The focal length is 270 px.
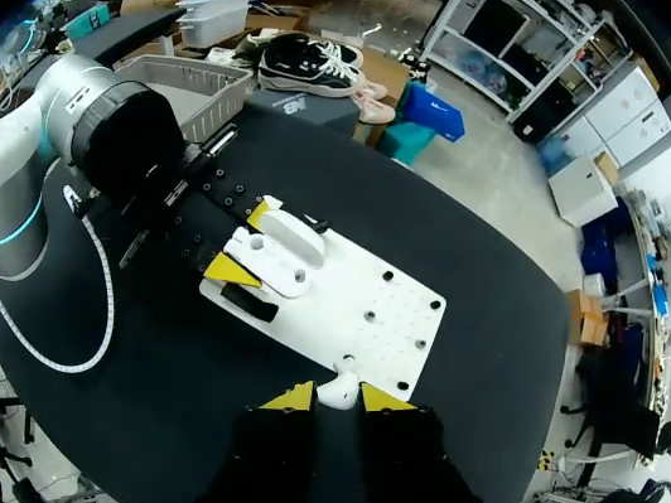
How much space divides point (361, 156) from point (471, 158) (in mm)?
1740

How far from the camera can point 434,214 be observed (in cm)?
42.4

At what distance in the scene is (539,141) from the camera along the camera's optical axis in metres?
2.18

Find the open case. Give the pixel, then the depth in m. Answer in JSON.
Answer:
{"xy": [286, 251], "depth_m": 0.165}

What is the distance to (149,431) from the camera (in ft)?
0.69

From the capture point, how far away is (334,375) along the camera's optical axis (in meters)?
0.29

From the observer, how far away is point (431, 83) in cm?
138.7

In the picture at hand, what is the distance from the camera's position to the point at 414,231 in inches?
15.76

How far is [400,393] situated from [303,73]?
73.0cm

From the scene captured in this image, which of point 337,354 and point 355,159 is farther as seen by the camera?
point 355,159

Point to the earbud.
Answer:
(334, 390)

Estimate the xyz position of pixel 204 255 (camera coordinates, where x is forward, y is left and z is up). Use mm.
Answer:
(156, 83, -1)

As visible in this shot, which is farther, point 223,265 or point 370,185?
point 370,185

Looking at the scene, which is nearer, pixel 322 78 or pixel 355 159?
pixel 355 159

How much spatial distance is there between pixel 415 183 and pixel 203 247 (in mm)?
380

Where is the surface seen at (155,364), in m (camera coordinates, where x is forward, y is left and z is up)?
(0.249, 0.222, -0.131)

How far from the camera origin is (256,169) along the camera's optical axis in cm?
38.0

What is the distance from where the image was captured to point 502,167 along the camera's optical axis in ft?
6.09

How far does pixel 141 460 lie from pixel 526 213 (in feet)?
7.91
